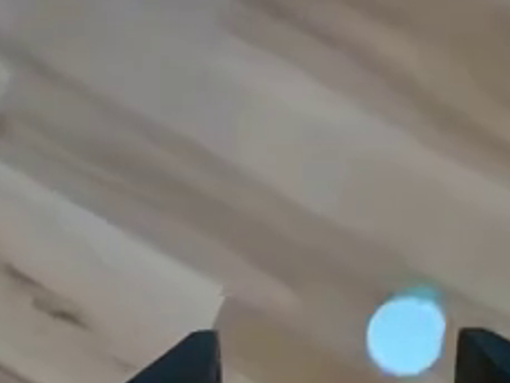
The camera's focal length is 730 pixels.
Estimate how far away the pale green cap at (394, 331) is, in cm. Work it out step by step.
Actual size ≈ 2.7 cm
Edges: (366, 331), (444, 331)
Size in pixels = 444 - 366 = 78 px
Distance from the camera = focal length · actual size / size in pixels = 730 · 2.7 / 78 = 25.3 cm
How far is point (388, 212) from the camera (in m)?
0.313
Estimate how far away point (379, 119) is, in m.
0.311
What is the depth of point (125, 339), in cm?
34.8
